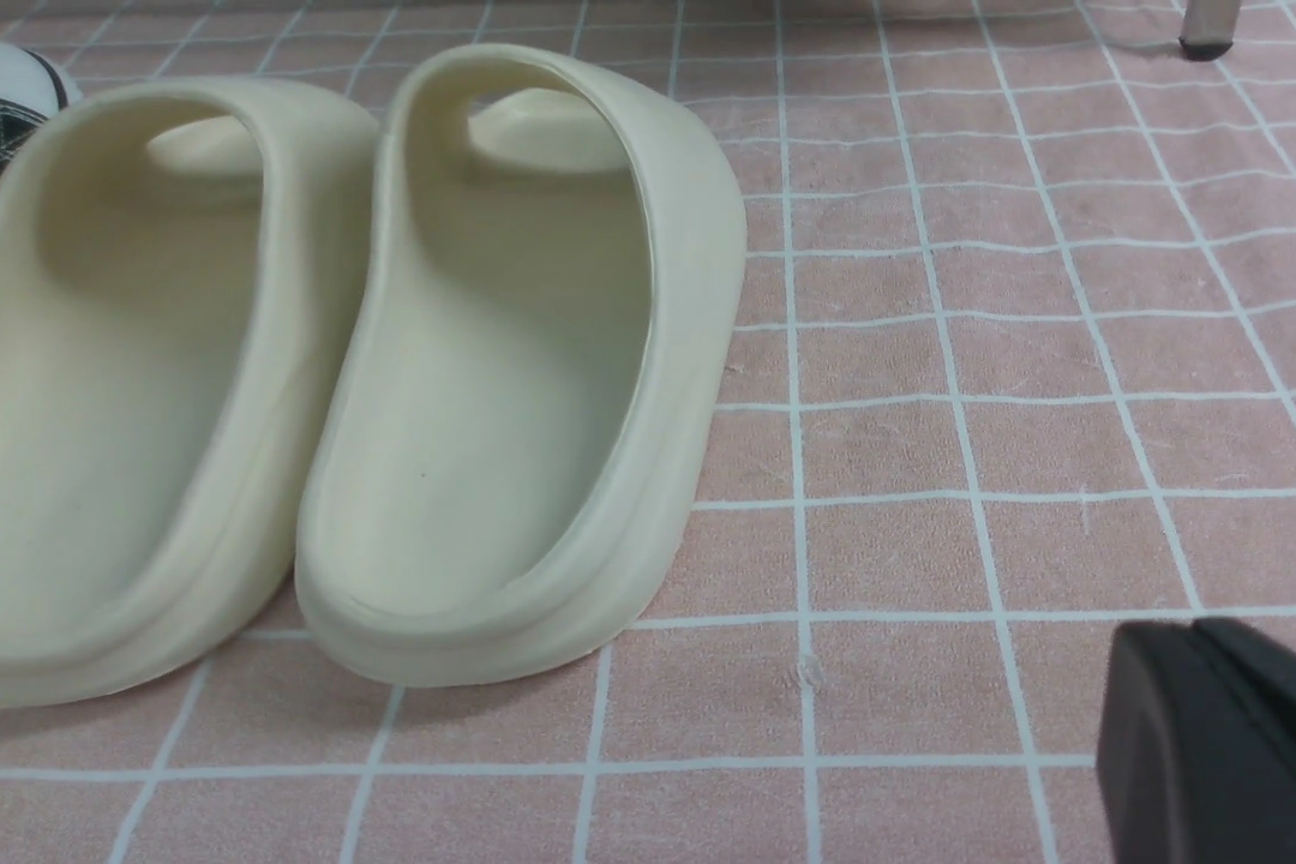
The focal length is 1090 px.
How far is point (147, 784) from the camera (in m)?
0.246
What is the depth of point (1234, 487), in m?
0.299
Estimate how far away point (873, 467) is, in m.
0.310
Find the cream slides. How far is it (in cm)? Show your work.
Position in the image: (354, 373)
Opposite edges: (351, 342), (710, 419)
Span in pixels = sqrt((710 - 351)**2 + (419 - 342)**2) = 367 px
True span ~ 9.9 cm
Distance = focal length * true span / span in pixels = 1090 * 9.9 / 367 = 29.4 cm
